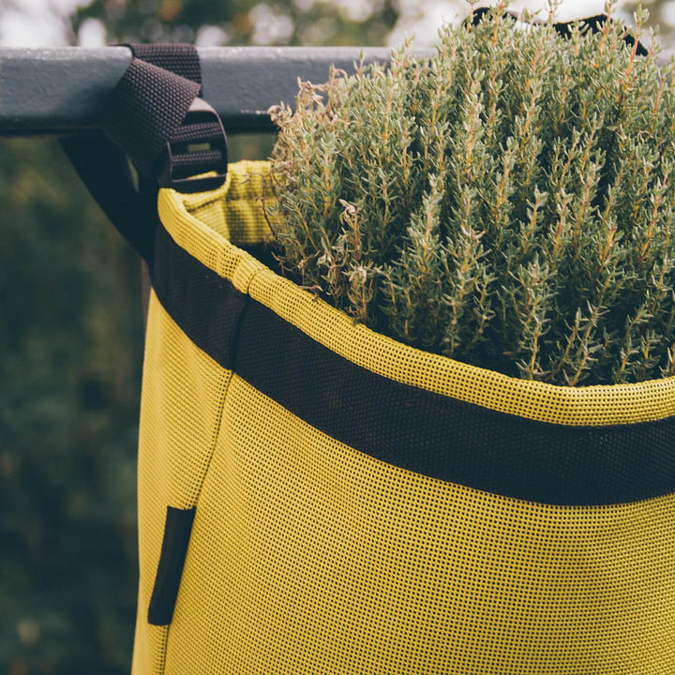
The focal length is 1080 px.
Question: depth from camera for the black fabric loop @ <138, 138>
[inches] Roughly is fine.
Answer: 23

